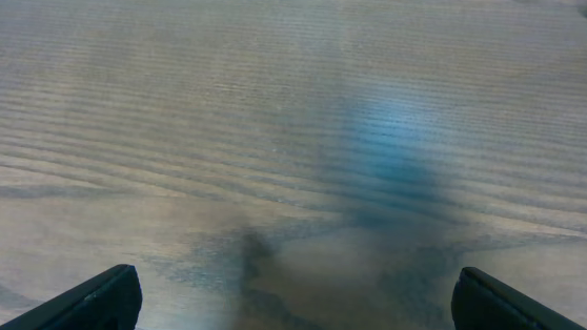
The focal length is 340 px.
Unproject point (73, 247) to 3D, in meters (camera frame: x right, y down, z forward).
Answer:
(-0.119, 0.044, 0.182)

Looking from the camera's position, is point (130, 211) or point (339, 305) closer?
point (339, 305)

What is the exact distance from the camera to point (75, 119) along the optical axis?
0.22 m

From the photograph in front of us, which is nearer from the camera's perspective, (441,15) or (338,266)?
(338,266)

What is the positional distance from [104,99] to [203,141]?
0.08 meters

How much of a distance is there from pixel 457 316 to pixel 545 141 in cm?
16.0

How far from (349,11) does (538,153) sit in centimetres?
15.9

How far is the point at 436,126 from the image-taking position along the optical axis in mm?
208

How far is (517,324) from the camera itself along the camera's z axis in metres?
0.07

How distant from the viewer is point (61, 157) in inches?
8.14

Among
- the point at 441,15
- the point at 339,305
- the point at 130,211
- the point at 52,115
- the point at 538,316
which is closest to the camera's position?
the point at 538,316

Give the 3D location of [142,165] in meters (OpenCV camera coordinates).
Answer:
(-0.090, 0.000, 0.202)

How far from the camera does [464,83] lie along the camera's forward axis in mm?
222

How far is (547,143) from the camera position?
0.20 metres

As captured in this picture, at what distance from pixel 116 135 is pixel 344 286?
163mm

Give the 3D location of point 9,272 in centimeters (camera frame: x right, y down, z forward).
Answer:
(-14.8, 5.6, 17.6)

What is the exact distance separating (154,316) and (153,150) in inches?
3.70

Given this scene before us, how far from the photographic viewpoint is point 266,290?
16.9 centimetres

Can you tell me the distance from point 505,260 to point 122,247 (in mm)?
199

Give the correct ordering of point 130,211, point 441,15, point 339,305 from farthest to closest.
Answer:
point 441,15
point 130,211
point 339,305

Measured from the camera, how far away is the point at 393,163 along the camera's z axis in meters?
0.20

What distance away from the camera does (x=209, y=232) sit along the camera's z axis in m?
0.18

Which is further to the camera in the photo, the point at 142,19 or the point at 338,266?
the point at 142,19
